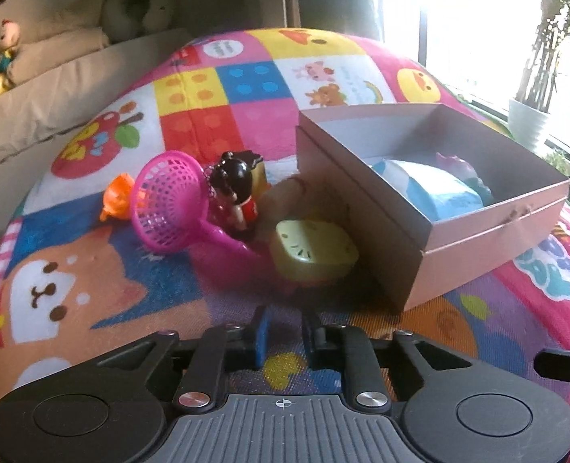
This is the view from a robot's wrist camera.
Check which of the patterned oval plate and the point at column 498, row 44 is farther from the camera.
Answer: I'd need a view that shows the patterned oval plate, and this one doesn't.
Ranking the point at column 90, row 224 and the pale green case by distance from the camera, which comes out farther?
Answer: When the point at column 90, row 224 and the pale green case are compared by camera distance, the farther is the point at column 90, row 224.
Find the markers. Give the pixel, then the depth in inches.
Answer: I can't find the markers in this picture.
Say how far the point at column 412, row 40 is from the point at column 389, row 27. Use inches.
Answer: The estimated distance from the point at column 389, row 27 to the point at column 412, row 40 is 15.7 inches.
